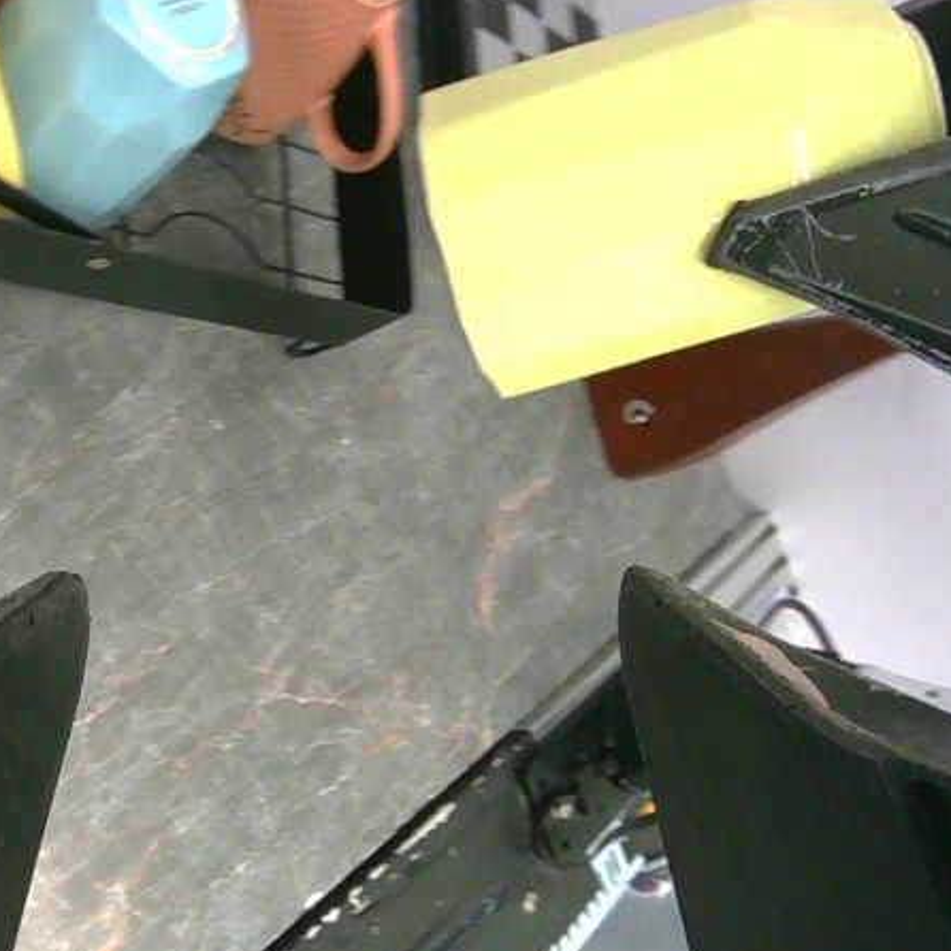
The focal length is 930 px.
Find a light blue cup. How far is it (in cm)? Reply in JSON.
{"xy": [122, 50], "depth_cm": 28.5}
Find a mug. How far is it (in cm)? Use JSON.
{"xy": [310, 28], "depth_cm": 38.0}
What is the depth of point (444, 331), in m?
0.564
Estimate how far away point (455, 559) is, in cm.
53.4
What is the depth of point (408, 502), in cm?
51.7
